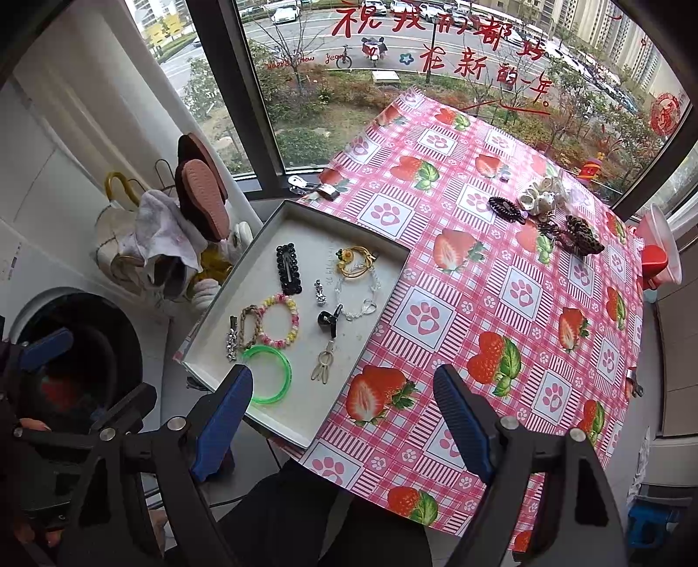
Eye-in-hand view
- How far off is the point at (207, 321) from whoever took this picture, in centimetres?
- Somewhere near 34.7 cm.
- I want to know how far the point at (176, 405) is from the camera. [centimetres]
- It's roughly 85.5 cm from the lens.
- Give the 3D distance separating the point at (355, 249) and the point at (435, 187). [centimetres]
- approx 19.8 cm
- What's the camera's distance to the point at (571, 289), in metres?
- Close to 0.355 m.
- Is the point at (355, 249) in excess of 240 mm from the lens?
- Yes
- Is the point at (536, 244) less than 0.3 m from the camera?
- No
